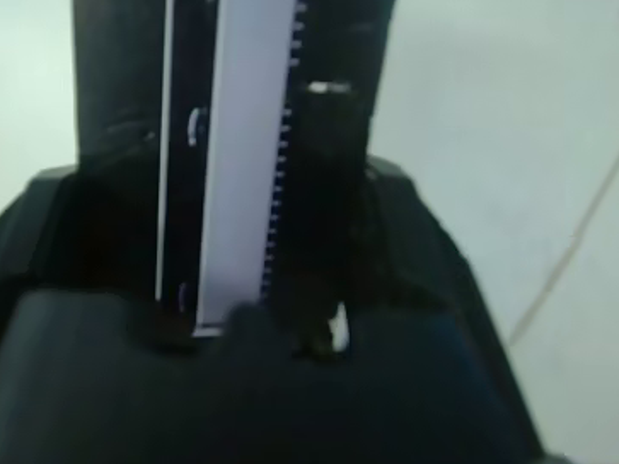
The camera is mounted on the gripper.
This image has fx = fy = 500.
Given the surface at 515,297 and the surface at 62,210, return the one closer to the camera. surface at 62,210
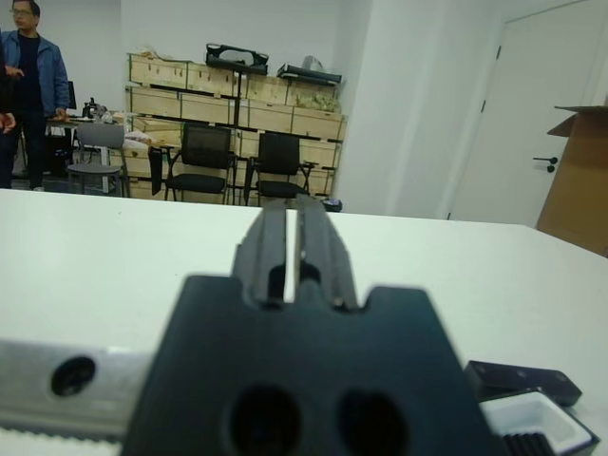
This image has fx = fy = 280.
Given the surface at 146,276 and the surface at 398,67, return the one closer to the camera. surface at 146,276
